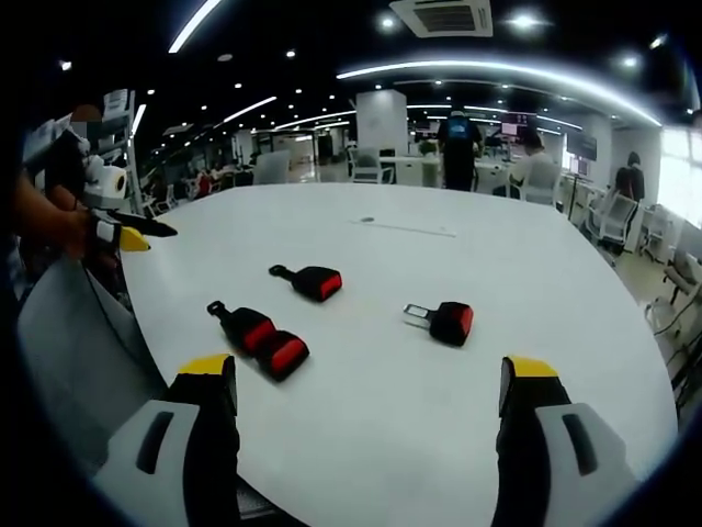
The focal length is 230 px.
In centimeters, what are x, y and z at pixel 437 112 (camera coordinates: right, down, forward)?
(207.3, -390.5, 507.5)

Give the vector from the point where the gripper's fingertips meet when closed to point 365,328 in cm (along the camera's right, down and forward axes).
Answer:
(0.4, 2.7, 16.1)

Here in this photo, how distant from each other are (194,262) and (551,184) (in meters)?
2.779

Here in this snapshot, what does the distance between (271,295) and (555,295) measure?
48.8 centimetres

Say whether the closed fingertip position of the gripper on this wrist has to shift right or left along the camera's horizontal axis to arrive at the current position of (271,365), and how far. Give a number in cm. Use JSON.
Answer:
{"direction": "left", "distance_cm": 9.3}

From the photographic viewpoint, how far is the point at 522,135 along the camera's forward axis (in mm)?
2259

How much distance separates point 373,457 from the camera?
0.140 meters

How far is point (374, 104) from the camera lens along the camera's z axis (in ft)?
15.762

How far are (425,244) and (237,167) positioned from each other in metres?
6.198

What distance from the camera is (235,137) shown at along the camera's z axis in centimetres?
546.2

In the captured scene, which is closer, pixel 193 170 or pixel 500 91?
pixel 500 91

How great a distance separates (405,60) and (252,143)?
4729mm

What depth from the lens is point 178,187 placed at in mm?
4404

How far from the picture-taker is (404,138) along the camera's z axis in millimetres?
5077

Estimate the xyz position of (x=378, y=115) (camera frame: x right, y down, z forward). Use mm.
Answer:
(476, -3485, 4897)

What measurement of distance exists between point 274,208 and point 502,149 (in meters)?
3.334

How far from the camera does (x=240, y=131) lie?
5499 mm

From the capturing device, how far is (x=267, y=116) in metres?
5.616

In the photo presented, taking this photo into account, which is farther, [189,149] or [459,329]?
[189,149]

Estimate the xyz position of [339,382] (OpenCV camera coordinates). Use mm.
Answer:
(-21, 127, 215)

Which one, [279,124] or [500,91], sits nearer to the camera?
[500,91]

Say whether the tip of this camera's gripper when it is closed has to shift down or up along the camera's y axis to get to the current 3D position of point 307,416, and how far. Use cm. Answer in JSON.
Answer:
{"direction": "down", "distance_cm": 8.7}

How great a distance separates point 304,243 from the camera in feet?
1.804

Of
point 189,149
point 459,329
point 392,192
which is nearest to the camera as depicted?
point 459,329

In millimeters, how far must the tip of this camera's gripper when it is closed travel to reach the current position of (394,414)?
101

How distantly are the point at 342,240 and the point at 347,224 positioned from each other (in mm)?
113

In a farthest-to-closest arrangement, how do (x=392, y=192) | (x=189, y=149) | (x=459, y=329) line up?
(x=189, y=149) > (x=392, y=192) > (x=459, y=329)
